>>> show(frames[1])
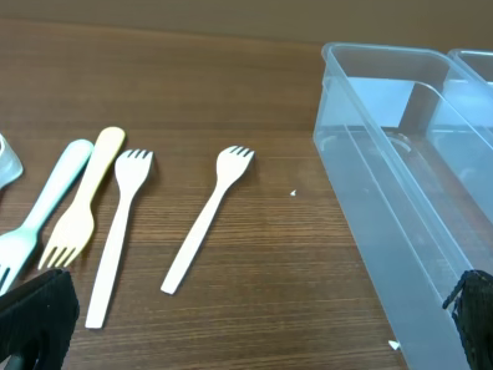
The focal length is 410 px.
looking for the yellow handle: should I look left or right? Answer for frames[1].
left
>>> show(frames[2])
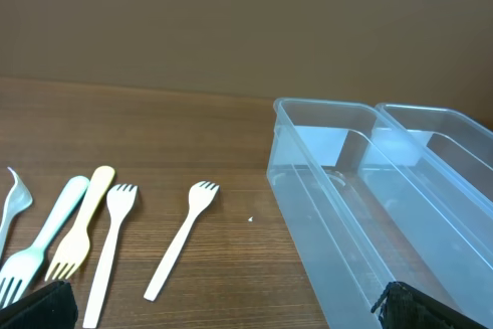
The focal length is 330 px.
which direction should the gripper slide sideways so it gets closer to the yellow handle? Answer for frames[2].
left
